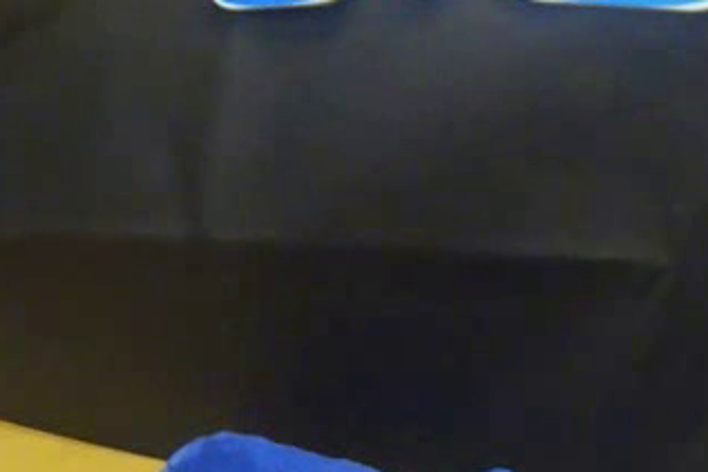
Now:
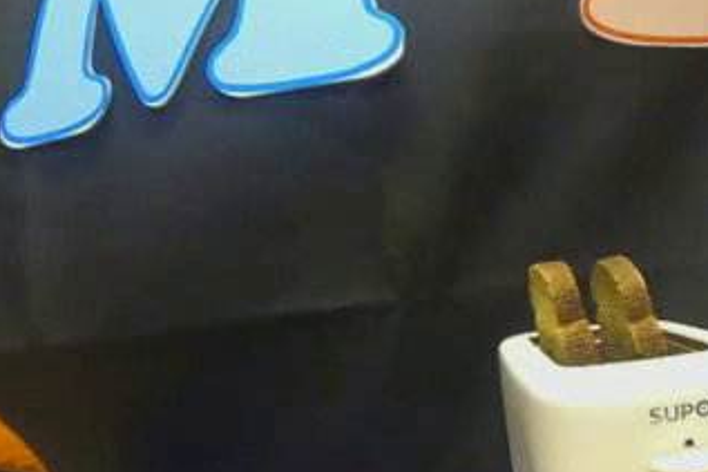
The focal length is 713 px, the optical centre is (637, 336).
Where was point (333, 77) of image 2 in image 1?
[651, 2]
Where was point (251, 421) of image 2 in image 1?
[460, 375]
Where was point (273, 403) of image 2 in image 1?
[495, 359]
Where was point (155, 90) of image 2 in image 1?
out of view
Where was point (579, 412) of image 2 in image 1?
out of view
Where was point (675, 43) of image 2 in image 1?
out of view
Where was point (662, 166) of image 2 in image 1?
out of view
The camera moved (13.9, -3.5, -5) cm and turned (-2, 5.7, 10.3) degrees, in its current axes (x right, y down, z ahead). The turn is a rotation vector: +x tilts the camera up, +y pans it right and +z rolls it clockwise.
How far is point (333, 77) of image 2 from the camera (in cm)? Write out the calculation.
Match in image 1: (651, 2)
Lens distortion: too large to triangulate
Depth by eye ~ 44.9 cm
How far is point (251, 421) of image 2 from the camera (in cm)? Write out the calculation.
Match in image 1: (460, 375)
Lens distortion: too large to triangulate
Depth by eye ~ 47.2 cm
